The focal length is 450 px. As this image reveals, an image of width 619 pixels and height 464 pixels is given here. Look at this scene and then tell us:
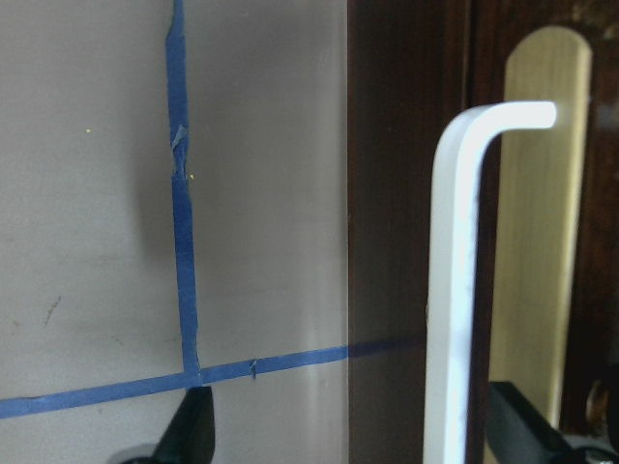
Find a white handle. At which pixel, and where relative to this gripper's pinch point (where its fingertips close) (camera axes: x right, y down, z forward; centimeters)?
(455, 290), offset (2.9, -4.1, -3.0)

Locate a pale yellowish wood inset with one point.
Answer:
(546, 193)

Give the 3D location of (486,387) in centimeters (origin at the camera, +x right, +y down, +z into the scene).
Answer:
(5.8, 5.1, 14.8)

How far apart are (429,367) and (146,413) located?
0.644ft

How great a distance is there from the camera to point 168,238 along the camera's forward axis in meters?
0.25

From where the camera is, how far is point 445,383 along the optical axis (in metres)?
0.14

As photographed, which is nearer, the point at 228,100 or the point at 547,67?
the point at 547,67

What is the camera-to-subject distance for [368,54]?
0.769ft

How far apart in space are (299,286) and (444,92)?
156 mm

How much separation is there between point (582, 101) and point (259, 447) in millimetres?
272

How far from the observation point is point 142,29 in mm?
232

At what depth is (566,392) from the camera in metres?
0.13

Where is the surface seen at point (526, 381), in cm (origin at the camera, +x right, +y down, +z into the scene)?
(6.6, 4.6, 13.8)

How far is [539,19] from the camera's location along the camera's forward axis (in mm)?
131

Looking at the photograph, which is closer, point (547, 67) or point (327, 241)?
point (547, 67)

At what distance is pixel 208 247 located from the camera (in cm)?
26.3

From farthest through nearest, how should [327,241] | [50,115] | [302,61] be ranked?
1. [327,241]
2. [302,61]
3. [50,115]

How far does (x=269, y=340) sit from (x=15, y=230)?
153 millimetres

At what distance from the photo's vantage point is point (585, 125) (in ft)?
0.39
